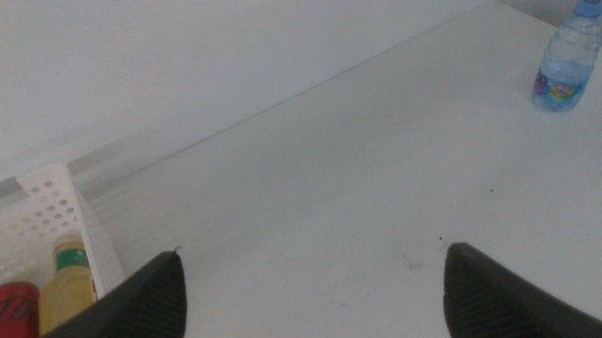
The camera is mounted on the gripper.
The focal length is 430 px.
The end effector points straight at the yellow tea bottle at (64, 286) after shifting twenty-six centimetres to the left and twenty-one centimetres down.
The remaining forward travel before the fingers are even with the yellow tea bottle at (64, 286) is twenty-eight centimetres.
